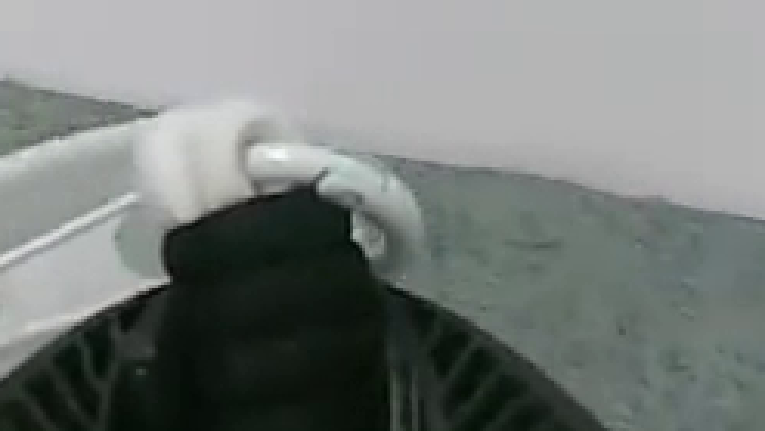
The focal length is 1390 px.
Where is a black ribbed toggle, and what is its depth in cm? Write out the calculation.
Location: (271, 348)
Edges: (166, 407), (386, 398)
Apparent size = sqrt((386 - 166)**2 + (407 - 398)**2) = 220 px
Actual size ~ 1.9 cm
Depth = focal length * actual size / apparent size = 1390 * 1.9 / 220 = 12.0 cm
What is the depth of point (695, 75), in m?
0.464
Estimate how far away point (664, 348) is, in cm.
40.6
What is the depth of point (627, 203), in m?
0.472
